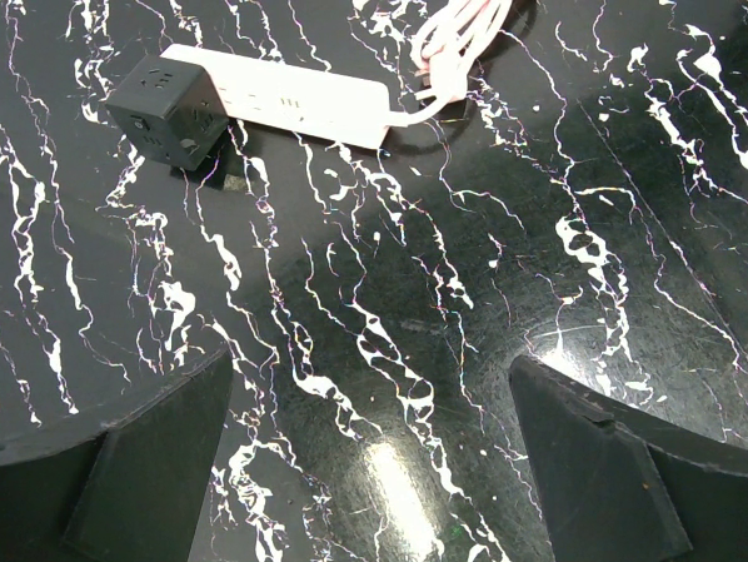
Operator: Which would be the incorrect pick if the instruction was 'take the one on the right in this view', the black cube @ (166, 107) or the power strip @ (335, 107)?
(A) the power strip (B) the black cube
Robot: B
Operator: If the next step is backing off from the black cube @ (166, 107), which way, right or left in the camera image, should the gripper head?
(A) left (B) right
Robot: B
